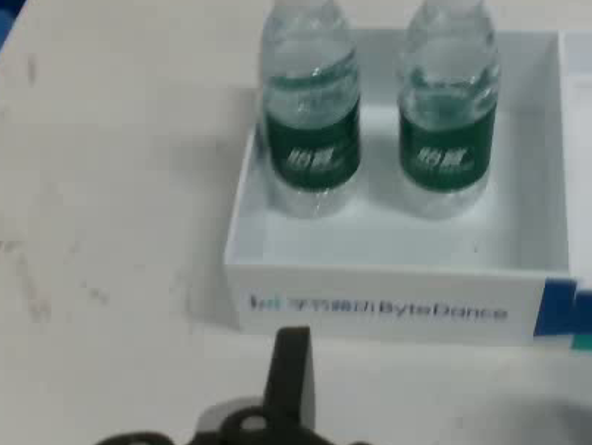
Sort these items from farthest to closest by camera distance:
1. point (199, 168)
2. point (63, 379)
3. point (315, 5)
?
1. point (199, 168)
2. point (63, 379)
3. point (315, 5)

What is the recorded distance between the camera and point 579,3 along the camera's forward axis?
702mm

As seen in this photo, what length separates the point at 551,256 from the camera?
0.524 metres

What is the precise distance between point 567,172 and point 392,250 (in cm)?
12.3

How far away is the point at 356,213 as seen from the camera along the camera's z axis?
1.918ft

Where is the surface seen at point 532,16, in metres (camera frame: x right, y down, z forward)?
(0.187, -0.163, 0.698)

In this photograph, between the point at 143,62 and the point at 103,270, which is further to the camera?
the point at 143,62

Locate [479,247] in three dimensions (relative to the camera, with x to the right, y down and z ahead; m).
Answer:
(0.117, 0.016, 0.558)

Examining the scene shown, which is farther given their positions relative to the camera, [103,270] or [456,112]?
[103,270]

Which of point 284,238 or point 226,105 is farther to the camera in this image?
point 226,105

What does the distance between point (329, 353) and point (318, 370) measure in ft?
0.046

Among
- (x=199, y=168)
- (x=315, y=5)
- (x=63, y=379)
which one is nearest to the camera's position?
(x=315, y=5)

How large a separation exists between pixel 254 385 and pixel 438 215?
162 millimetres

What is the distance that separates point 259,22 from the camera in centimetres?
72.3

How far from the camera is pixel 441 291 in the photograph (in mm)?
485

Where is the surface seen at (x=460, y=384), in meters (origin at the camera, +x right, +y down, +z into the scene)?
(0.096, 0.094, 0.510)

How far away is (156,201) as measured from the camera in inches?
24.29

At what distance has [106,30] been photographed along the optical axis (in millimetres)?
733

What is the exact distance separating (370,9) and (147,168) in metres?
0.229

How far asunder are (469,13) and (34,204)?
1.094 ft

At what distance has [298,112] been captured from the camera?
19.65 inches

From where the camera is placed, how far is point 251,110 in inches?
26.05

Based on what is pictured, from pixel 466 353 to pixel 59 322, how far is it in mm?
251
